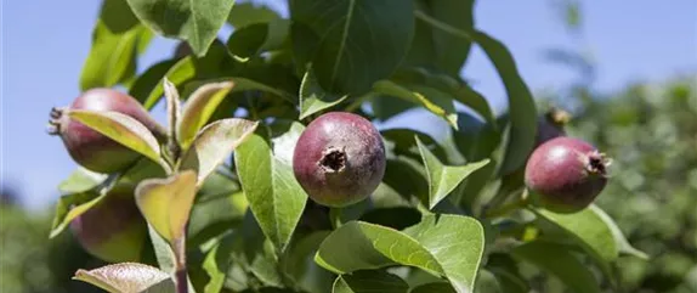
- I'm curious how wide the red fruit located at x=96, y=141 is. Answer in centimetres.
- It measures about 3.1 cm.
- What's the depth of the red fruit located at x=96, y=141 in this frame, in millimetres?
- It's 564 mm away.
